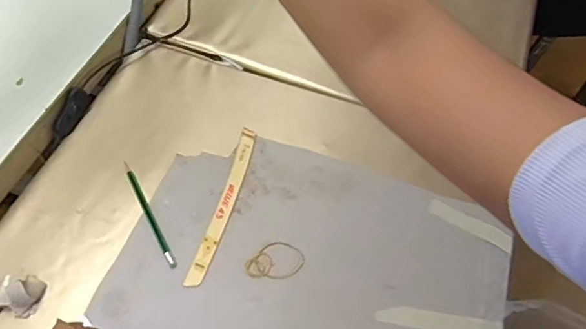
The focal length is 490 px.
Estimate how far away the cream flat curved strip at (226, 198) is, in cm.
55.8
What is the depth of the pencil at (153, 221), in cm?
54.4
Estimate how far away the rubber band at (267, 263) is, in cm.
52.6
